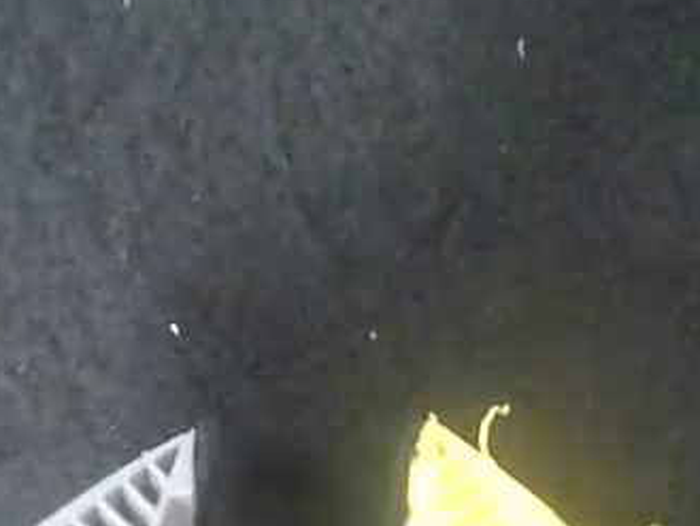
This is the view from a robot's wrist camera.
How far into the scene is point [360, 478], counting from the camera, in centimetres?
12.9 cm
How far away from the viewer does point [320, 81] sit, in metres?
0.130 m
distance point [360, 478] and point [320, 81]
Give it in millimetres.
53 mm
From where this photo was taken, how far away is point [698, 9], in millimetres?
134 mm
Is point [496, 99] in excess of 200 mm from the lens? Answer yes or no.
No
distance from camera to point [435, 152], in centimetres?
13.1 cm
